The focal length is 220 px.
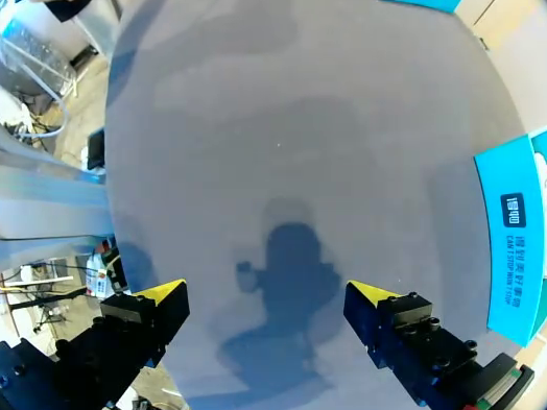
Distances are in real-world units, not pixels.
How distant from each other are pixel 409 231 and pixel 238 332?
28.8 centimetres

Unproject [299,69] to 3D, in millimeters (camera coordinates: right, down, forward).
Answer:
(41, -211, 295)

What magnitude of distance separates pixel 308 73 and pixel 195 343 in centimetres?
46.1

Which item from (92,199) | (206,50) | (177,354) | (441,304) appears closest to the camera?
(441,304)

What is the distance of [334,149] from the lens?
0.934 feet

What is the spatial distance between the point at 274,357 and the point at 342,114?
1.228 ft

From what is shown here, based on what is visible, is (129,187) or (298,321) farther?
(129,187)

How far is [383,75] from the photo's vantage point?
0.284 m

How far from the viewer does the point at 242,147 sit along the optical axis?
0.965 ft

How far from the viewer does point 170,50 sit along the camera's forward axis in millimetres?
317

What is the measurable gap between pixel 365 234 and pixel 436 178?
0.152 metres

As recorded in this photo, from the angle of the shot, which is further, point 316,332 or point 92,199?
point 92,199

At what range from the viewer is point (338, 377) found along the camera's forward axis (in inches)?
10.44

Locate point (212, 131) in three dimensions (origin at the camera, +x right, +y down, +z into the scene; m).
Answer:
(-0.088, -0.107, 0.299)

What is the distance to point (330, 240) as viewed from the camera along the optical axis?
11.00 inches

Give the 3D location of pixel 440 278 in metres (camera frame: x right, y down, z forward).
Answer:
(0.266, 0.116, 0.262)

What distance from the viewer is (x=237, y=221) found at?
0.290m

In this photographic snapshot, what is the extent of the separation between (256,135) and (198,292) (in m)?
0.240

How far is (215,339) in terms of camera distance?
0.928 ft

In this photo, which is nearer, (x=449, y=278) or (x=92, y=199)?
(x=449, y=278)

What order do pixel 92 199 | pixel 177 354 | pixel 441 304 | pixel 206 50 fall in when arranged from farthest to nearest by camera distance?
pixel 92 199
pixel 206 50
pixel 177 354
pixel 441 304

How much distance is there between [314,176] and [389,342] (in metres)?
0.239

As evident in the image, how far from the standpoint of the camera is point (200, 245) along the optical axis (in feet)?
0.957
